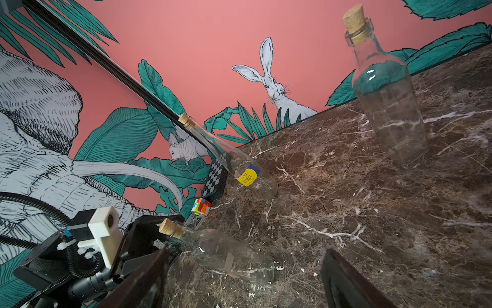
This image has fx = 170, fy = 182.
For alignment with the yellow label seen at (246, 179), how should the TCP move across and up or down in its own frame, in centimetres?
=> right by 1 / down by 17
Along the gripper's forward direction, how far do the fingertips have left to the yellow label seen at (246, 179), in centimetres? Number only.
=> 34
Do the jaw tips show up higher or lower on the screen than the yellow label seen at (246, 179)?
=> lower
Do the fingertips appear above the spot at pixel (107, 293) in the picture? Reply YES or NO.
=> YES
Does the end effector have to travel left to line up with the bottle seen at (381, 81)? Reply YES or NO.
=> NO
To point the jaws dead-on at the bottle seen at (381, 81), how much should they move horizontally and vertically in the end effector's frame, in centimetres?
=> right by 19 / up by 7
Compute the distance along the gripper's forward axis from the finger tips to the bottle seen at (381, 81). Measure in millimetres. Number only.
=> 197
